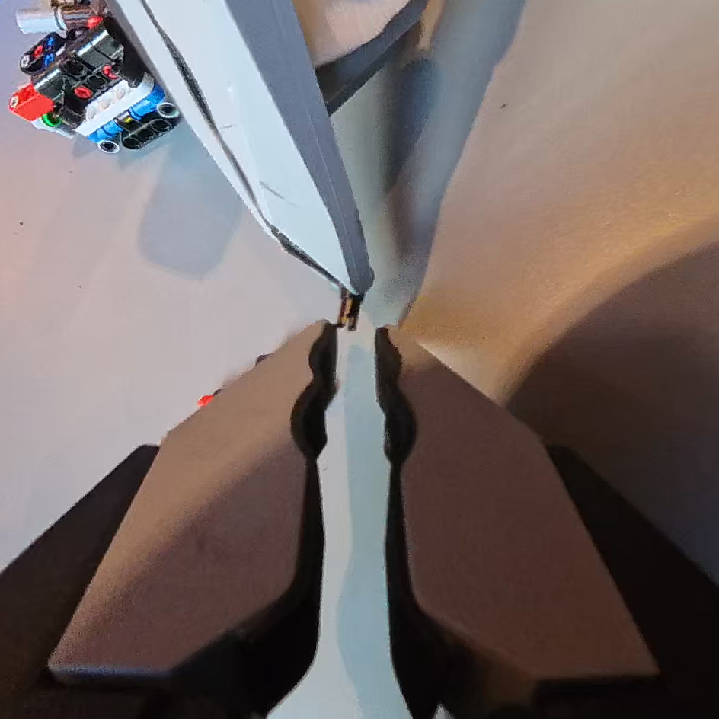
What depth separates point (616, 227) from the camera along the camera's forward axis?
132 millimetres

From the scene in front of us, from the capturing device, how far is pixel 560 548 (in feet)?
0.253

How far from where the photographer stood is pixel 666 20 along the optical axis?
0.136 m

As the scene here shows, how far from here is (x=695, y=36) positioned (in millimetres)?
132

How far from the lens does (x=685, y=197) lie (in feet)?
0.414

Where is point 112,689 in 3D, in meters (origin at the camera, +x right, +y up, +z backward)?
(-0.025, -0.034, -0.062)

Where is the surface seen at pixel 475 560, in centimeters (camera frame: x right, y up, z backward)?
(1.5, -2.6, -7.5)

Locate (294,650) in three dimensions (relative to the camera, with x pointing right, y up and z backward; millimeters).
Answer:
(-8, -35, -71)

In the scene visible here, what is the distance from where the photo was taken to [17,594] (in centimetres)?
7.1

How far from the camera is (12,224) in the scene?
274 millimetres

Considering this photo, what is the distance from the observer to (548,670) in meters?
0.063

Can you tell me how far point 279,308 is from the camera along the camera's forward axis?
179 mm
